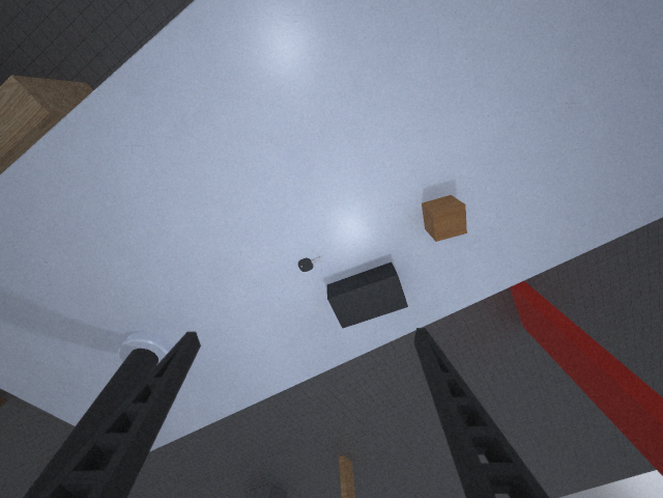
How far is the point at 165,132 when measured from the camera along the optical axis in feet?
1.132

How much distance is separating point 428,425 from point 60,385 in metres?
2.490

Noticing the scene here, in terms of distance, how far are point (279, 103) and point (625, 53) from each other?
42.7 cm

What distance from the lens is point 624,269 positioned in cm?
159.2

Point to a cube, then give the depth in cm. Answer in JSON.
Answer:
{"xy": [444, 218], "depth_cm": 37.1}

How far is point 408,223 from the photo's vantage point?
421 millimetres

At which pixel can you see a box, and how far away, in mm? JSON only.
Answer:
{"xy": [367, 295], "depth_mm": 431}

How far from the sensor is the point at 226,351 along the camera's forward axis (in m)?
0.529

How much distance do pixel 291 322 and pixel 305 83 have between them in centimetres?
38.2

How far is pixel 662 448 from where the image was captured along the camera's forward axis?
953mm

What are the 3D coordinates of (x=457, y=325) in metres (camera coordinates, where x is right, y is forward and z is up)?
(0.809, 1.737, -0.490)

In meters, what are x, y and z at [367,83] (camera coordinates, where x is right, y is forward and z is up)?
(0.044, 0.331, 0.202)

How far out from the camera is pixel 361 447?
2365mm

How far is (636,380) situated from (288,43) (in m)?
1.520

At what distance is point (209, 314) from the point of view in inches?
19.12

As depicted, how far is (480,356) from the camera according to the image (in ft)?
6.188

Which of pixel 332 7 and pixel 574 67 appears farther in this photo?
pixel 574 67

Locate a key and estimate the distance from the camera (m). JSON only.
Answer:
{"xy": [308, 264], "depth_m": 0.443}

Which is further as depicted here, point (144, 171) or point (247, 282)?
point (247, 282)

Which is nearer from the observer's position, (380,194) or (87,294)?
(380,194)
